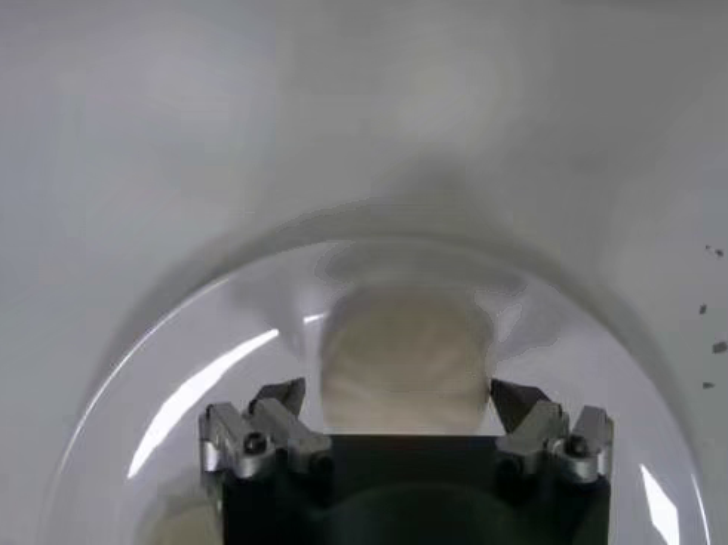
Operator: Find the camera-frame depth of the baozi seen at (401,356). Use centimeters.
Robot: Approximately 25.6 cm.
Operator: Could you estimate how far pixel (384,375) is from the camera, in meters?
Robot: The depth is 0.255 m.
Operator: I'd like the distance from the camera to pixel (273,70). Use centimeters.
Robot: Somewhere near 26.0 cm.
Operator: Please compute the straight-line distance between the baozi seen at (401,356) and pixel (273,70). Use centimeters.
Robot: About 16.7 cm apart.
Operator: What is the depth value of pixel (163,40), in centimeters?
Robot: Around 26.2 cm.
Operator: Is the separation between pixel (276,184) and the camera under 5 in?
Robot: No.
